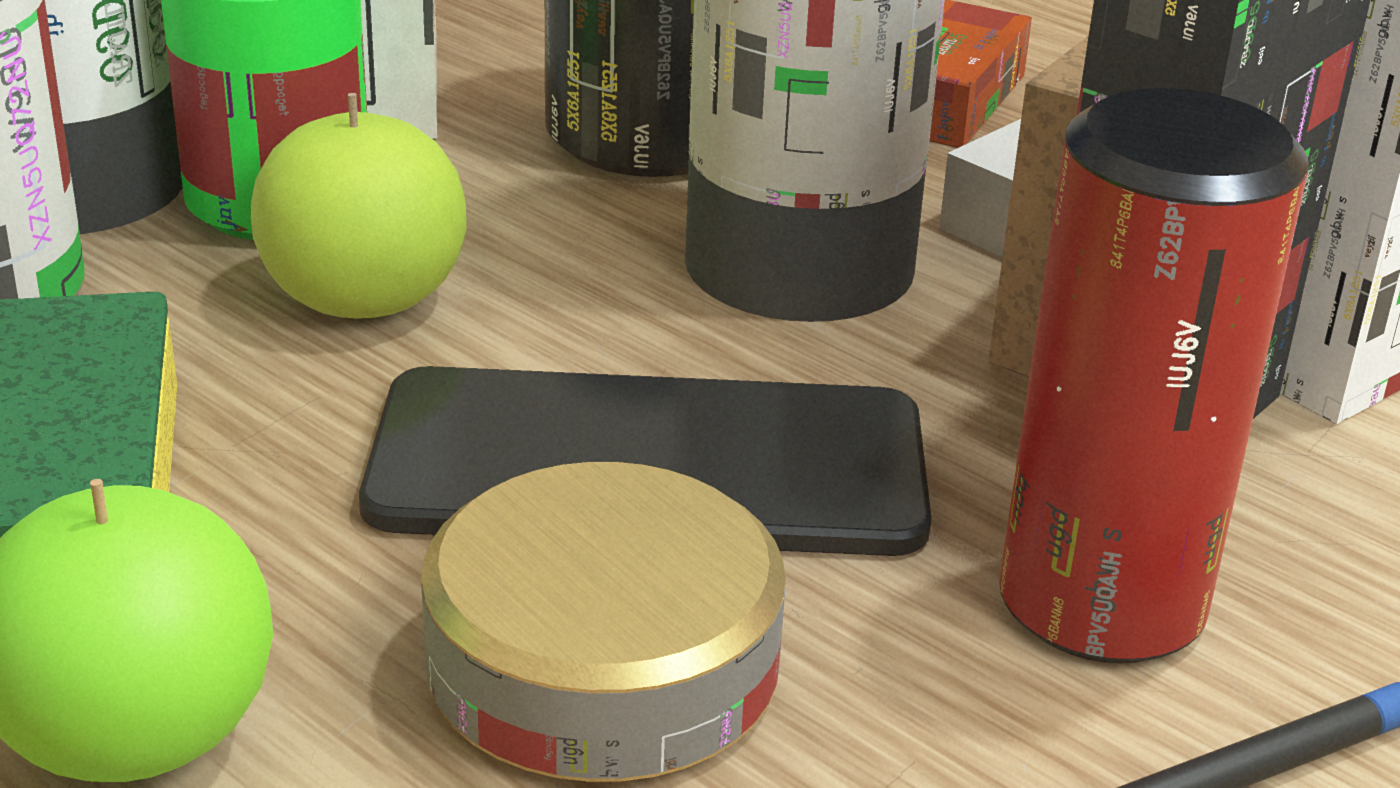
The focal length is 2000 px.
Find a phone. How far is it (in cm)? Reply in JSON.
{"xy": [704, 430], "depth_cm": 56.0}
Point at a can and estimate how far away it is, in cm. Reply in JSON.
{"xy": [602, 621], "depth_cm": 44.5}
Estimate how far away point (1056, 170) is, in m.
0.568
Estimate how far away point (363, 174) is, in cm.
58.3
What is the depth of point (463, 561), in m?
0.462
